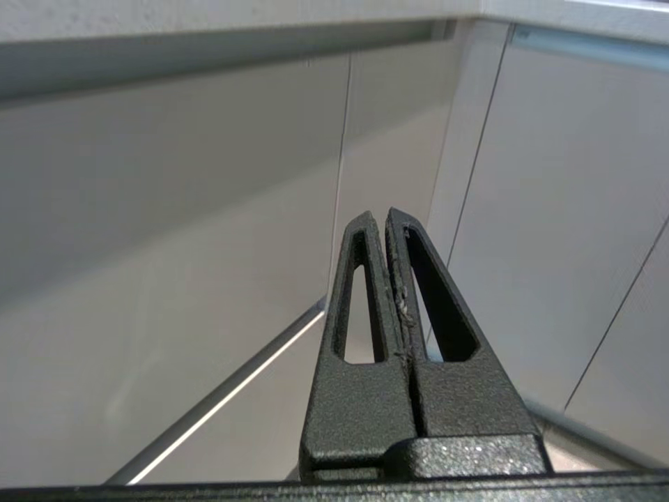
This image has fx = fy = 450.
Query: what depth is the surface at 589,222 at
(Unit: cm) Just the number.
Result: 76.2
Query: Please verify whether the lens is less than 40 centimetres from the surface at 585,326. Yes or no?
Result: No.
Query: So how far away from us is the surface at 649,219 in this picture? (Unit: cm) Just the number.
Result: 70.7
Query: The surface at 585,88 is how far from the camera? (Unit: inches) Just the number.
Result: 26.8
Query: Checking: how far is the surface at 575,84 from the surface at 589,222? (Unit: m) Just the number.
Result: 0.231
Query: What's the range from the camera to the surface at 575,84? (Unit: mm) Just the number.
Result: 686
